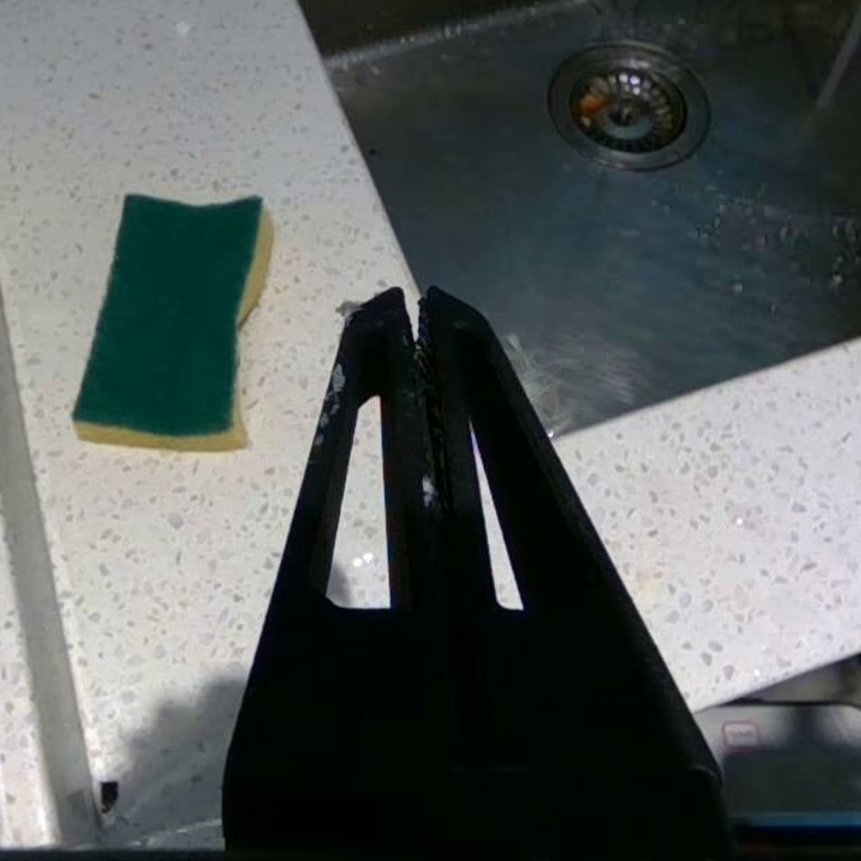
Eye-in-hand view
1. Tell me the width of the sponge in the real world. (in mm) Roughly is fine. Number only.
59
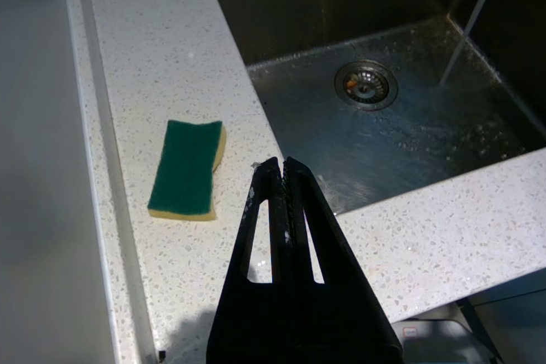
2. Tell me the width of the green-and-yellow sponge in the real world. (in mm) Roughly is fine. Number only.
59
